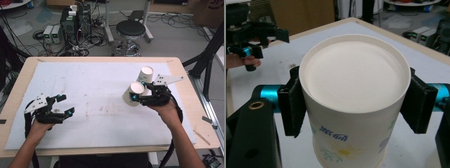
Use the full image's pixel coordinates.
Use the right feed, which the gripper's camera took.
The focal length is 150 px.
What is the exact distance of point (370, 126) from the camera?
74mm

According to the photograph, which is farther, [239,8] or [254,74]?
[254,74]

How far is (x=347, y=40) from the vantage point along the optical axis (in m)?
0.10

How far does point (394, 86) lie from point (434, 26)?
2.49 meters

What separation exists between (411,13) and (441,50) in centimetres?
137.2

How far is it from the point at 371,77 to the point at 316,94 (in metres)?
0.03

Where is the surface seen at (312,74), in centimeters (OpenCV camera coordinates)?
(-1.4, -0.5, 8.3)

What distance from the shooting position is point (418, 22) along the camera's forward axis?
2207mm

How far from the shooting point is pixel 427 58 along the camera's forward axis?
16.49 inches

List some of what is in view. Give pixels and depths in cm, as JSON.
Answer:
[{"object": "cup", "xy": [355, 80], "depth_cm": 8.0}]

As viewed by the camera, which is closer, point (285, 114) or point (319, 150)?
point (285, 114)

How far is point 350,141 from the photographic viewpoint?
81 mm

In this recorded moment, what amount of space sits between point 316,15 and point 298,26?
0.880ft

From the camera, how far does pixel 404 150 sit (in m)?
0.24

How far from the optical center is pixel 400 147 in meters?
0.25

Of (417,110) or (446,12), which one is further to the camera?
(446,12)

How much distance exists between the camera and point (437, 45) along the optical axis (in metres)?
1.46

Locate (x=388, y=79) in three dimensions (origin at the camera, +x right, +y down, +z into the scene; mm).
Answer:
(27, -2, 81)
